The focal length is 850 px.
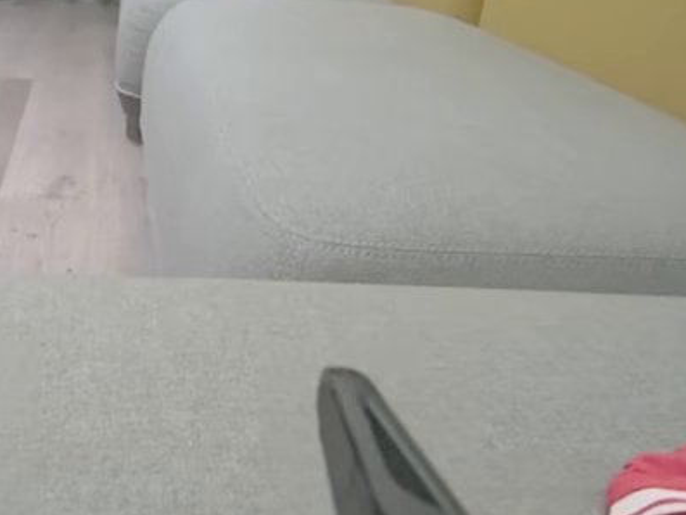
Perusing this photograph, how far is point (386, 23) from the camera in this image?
4.468 feet

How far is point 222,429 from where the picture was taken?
0.994 feet

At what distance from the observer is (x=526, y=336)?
42.2 centimetres

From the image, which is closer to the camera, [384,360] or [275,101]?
[384,360]

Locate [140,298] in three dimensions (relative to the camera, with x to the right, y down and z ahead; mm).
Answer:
(-98, 19, 405)

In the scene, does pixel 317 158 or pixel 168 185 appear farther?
pixel 168 185

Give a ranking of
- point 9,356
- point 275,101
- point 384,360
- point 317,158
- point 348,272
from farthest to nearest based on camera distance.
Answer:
point 275,101 → point 317,158 → point 348,272 → point 384,360 → point 9,356

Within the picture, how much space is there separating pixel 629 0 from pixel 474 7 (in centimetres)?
52.9

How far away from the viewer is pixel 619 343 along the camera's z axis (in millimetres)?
428

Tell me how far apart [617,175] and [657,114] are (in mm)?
306

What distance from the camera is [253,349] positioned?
366 millimetres

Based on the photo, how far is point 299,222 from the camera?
638 mm

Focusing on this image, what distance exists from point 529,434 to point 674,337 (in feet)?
0.469

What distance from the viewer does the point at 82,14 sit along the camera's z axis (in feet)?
10.445

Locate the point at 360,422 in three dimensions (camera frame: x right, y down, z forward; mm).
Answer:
(2, 19, 97)

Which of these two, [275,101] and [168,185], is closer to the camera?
[275,101]

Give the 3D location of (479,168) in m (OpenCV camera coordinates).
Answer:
(0.104, -0.070, 0.726)

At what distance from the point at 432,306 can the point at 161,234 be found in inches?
24.16

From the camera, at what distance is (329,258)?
0.614m

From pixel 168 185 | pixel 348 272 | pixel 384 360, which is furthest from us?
pixel 168 185

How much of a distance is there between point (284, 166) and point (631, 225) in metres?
0.266

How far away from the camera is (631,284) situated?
67.3 cm
